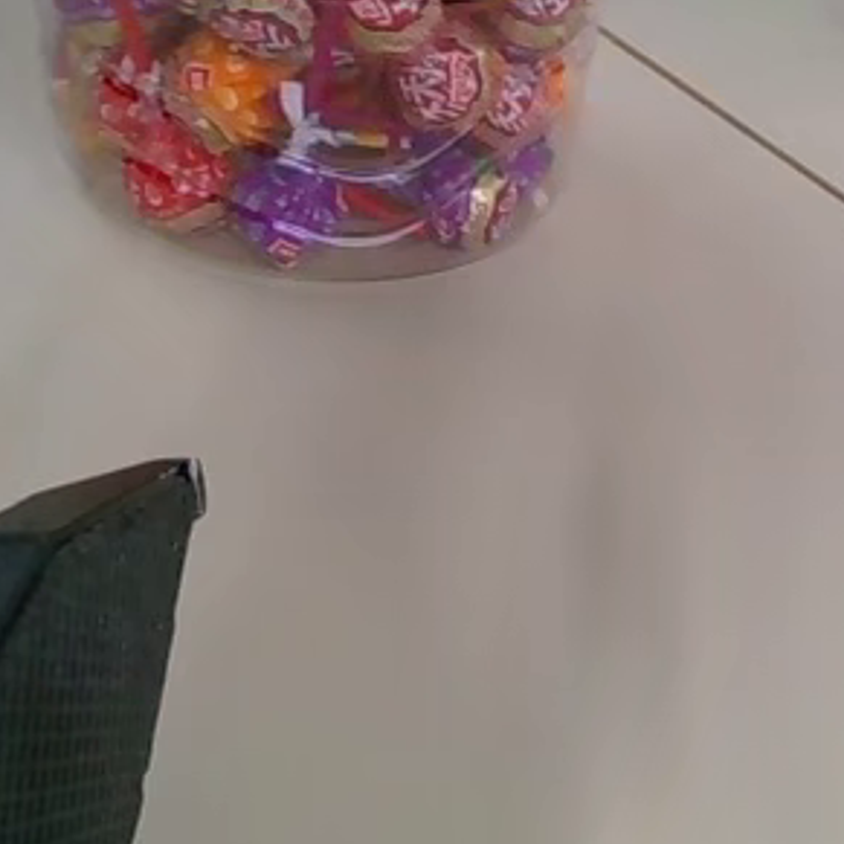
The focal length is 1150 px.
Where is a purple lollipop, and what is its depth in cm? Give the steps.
Position in the image: (288, 207)
Endpoints: (249, 165), (323, 239)
Size in the image = sqrt((323 - 249)^2 + (239 - 165)^2) = 105 px
Real size: about 2.2 cm
Depth = focal length * real size / size in the image = 1150 * 2.2 / 105 = 24.1 cm
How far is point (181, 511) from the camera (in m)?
0.098
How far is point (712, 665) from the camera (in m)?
0.204
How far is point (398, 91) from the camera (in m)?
0.231
